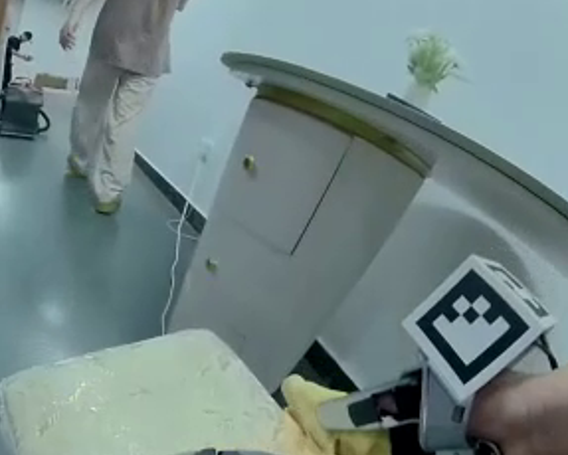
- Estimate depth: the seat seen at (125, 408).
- roughly 0.187 meters
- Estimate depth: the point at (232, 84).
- roughly 1.589 meters
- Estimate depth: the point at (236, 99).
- roughly 1.557 meters
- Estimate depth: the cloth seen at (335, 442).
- roughly 0.227 meters
